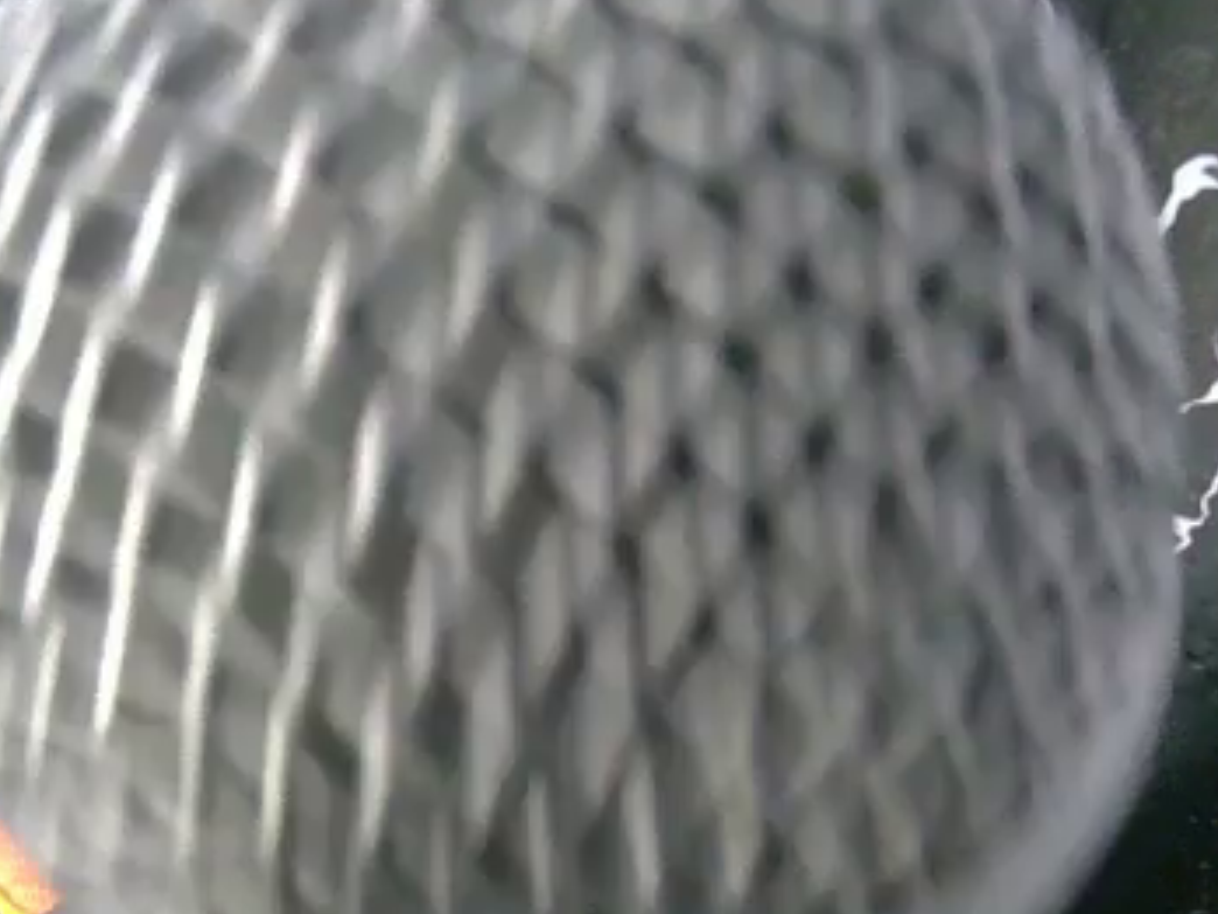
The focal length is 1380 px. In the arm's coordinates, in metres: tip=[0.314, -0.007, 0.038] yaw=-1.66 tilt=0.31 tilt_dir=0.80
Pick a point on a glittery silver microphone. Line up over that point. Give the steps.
Glittery silver microphone: pixel (523, 355)
Spot straight below the gripper: (582, 618)
Error right in the picture ≈ 0.010 m (measured parallel to the ground, though from here the point appears left of the landing spot)
Error up in the picture ≈ 0.074 m
Picture right, in the arm's axes = (cos(yaw), sin(yaw)) = (cos(-1.66), sin(-1.66)) = (-0.089, -0.996)
Picture up, in the arm's axes = (-sin(yaw), cos(yaw)) = (0.996, -0.089)
Move = error right · picture right + error up · picture up = 0.010 · (-0.089, -0.996) + 0.074 · (0.996, -0.089) = (0.073, -0.017) m
New position = tip + move = (0.314, -0.007) + (0.073, -0.017) = (0.387, -0.024) m
Distance to move = √(0.073² + (-0.017)²) = 0.075 m
Lined up before the move (within 0.02 m)? 0.075 ≥ 0.02, so no
